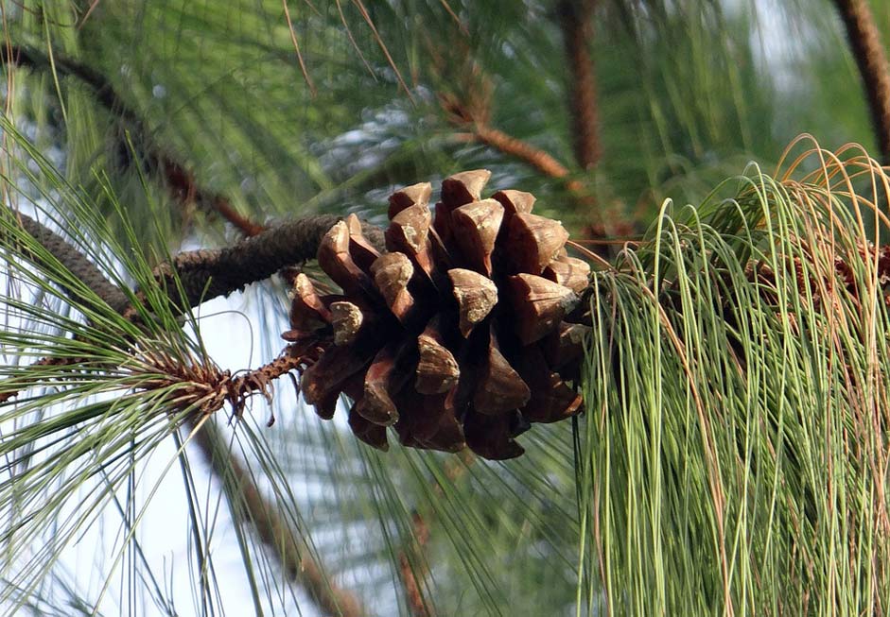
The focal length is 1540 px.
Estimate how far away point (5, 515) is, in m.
0.538
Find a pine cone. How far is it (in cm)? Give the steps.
Position in the image: (445, 320)
Edges: (298, 357), (584, 283)
Apparent size = √((584 − 298)² + (357 − 283)²) = 295 px
Actual size ≈ 10.0 cm
Depth = focal length × actual size / apparent size = 1540 × 10.0 / 295 = 52.2 cm
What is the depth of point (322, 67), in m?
0.743
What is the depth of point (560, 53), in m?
0.719
